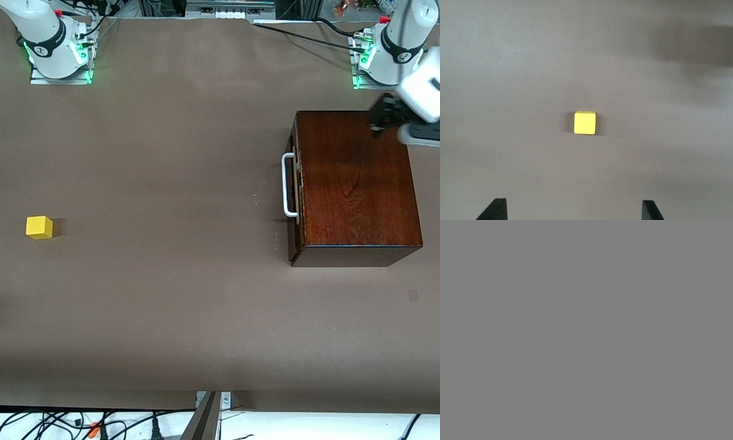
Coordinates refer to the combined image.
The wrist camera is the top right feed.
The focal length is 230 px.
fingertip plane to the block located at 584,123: 38.3 centimeters
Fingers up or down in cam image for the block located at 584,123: up
